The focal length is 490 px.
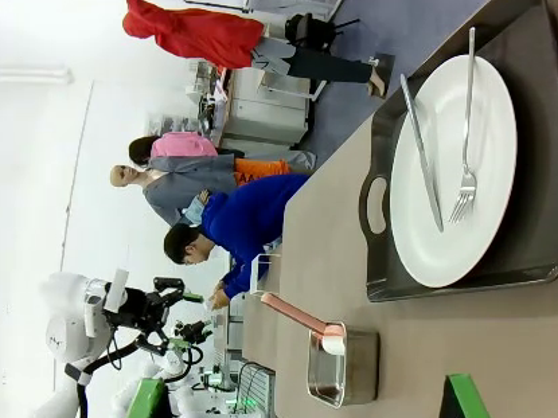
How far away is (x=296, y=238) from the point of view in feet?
4.03

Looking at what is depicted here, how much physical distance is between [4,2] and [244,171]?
3.07m

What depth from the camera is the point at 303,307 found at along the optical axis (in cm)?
109.4

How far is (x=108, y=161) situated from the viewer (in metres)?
5.13

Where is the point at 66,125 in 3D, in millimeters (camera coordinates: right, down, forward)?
(-2363, -961, 5050)

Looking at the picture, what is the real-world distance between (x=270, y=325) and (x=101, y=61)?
13.045ft

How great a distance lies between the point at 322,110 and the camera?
177.22 inches

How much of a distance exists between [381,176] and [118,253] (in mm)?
4674

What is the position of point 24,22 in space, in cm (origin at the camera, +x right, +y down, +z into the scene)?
(-259.0, -194.3, 426.4)

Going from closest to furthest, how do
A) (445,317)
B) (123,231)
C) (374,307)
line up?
(445,317)
(374,307)
(123,231)

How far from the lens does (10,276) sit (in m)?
4.53

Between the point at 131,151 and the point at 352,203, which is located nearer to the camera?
the point at 352,203

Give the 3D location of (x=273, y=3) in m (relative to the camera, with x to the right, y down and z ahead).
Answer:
(-0.080, -2.087, 4.658)

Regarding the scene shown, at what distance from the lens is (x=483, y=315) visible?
44.4 centimetres

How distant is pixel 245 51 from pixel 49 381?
12.413 feet

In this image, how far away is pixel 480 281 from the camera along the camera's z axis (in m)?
0.44

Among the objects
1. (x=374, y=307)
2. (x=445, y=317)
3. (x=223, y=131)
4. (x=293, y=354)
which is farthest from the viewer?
(x=223, y=131)

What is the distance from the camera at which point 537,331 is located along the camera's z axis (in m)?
0.36

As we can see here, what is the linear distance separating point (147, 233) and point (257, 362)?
9.636ft

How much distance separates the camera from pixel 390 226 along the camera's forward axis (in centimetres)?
66.6

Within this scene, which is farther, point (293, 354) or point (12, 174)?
point (12, 174)

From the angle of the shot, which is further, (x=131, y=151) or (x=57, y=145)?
(x=57, y=145)

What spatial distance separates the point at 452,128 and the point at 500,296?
0.657 ft
